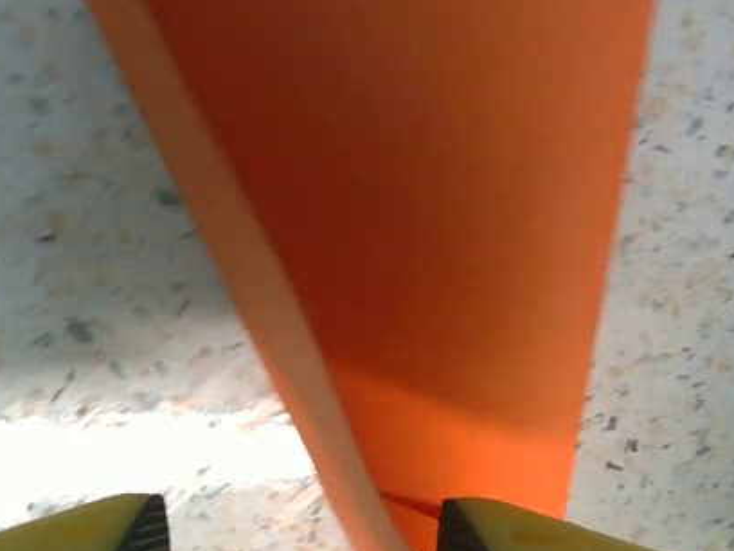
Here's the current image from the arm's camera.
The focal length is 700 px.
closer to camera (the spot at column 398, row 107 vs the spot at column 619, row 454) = the spot at column 398, row 107
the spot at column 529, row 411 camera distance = 13.7 cm
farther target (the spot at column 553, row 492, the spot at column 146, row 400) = the spot at column 553, row 492
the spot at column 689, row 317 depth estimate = 14.5 cm
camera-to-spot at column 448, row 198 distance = 12.0 cm
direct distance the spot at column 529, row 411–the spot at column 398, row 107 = 6.3 cm
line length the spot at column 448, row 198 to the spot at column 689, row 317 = 6.0 cm
